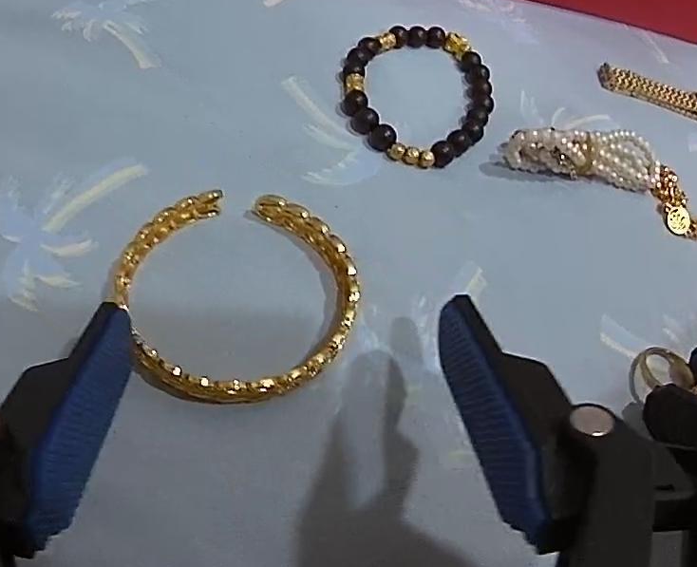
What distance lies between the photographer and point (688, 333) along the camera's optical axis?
167mm

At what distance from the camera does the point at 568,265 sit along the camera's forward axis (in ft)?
0.561

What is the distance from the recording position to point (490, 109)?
0.194 metres

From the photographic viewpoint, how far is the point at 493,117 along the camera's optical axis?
0.198 meters

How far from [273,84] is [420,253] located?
7.6 cm

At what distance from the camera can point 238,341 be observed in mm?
139

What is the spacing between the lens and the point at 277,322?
14.4 cm

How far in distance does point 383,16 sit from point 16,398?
19.5 cm

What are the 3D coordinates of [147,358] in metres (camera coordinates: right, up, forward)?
(-0.046, -0.019, 0.130)

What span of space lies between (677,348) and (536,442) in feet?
0.365

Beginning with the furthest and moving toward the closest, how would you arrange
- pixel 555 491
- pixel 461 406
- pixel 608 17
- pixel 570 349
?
pixel 608 17 > pixel 570 349 > pixel 461 406 > pixel 555 491

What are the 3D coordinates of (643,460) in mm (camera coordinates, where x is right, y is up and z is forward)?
(42, -27, 74)

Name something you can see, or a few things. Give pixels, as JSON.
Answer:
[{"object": "gold open bangle", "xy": [246, 292]}]

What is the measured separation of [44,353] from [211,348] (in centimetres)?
4.1

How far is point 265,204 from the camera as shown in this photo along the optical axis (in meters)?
0.158

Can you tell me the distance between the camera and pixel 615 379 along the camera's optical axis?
0.154 meters

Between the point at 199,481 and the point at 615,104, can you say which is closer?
the point at 199,481

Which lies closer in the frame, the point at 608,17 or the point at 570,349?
the point at 570,349
